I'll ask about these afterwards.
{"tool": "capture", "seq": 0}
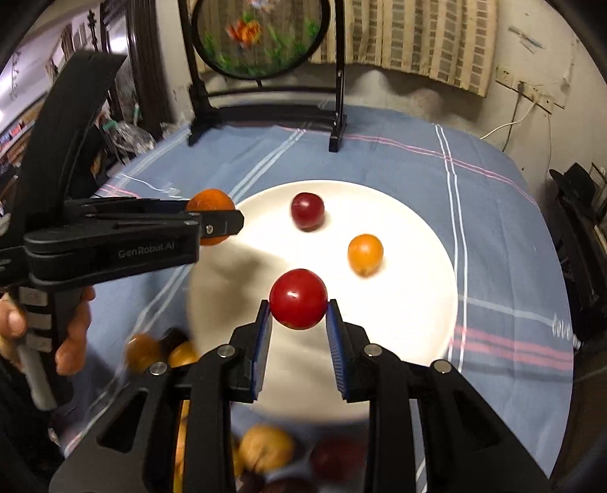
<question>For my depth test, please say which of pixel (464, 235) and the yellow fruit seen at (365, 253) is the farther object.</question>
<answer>pixel (464, 235)</answer>
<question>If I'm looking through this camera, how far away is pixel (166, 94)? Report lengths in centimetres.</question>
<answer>117.0</answer>
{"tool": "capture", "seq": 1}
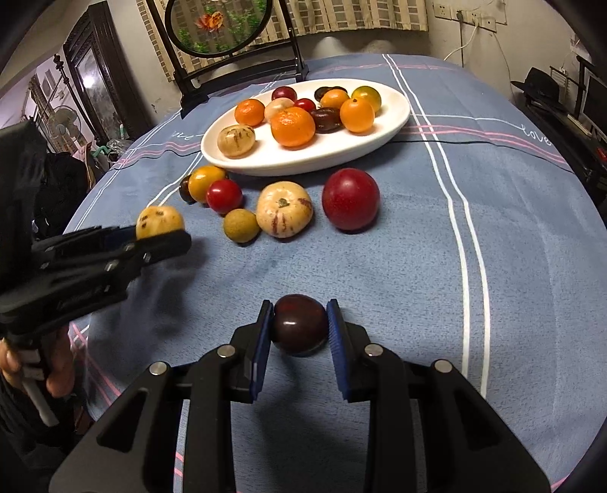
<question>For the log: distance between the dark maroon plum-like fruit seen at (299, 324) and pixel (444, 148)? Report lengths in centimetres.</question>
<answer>21.3</answer>
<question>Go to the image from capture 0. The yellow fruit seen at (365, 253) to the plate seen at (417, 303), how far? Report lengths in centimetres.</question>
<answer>7.2</answer>
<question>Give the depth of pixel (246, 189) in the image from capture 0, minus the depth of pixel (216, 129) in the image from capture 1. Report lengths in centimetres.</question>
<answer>5.4</answer>
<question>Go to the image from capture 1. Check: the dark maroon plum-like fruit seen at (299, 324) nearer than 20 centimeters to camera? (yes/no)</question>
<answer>yes</answer>
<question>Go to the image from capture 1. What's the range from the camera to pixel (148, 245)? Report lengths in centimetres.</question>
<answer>12.2</answer>
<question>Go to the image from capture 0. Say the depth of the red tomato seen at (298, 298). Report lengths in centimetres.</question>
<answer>10.8</answer>
